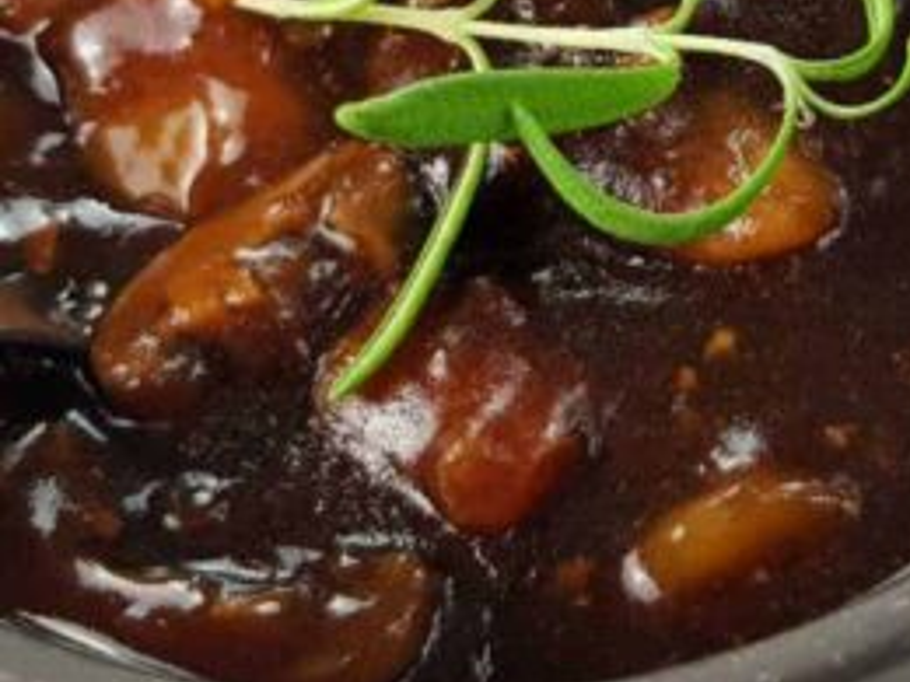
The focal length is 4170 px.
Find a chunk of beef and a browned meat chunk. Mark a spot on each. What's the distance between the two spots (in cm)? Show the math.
Chunk of beef: at (257, 285), depth: about 37.3 cm
Browned meat chunk: at (274, 617), depth: about 36.0 cm
Gap in the image plane: about 2.8 cm
Depth gap = 37.3 - 36.0 = 1.3 cm
Total distance = sqrt(gap in the image plane^2 + depth gap^2) = sqrt(2.8^2 + 1.3^2) = 3.1 cm
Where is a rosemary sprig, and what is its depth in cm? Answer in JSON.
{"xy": [561, 89], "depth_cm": 37.4}
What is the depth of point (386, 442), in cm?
37.1
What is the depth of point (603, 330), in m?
0.38
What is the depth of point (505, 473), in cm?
36.8
